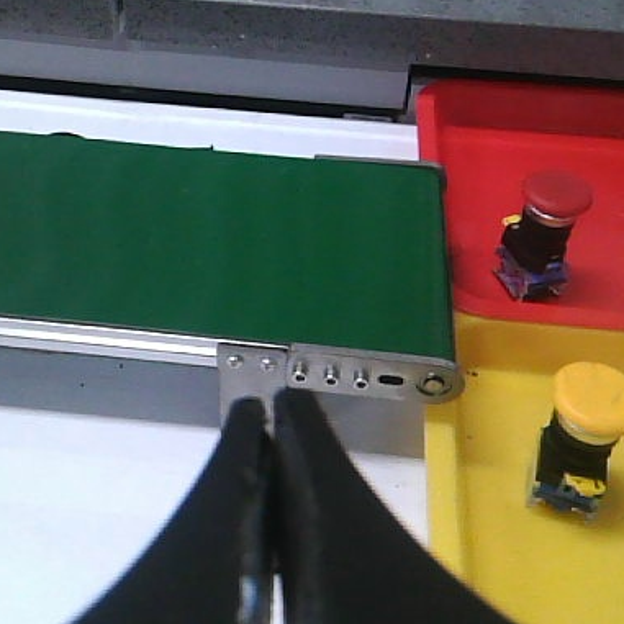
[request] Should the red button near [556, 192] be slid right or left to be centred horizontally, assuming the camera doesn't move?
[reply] Left.
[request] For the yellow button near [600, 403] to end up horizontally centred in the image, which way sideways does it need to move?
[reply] Left.
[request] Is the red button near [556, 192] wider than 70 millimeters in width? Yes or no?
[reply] No.
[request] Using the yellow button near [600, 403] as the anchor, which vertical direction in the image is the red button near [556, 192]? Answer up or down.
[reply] Up.
